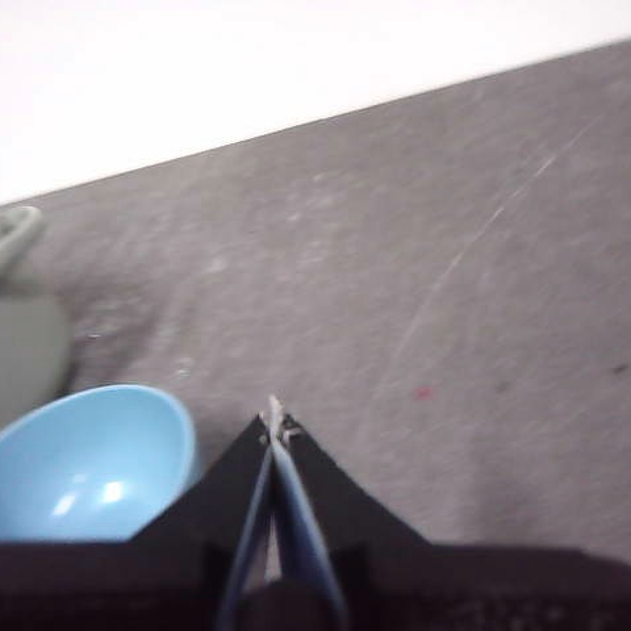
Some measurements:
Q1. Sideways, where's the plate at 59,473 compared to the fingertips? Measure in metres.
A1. 0.106 to the left

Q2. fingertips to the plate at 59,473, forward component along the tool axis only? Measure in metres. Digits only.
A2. 0.130

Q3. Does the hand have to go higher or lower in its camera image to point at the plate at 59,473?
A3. down

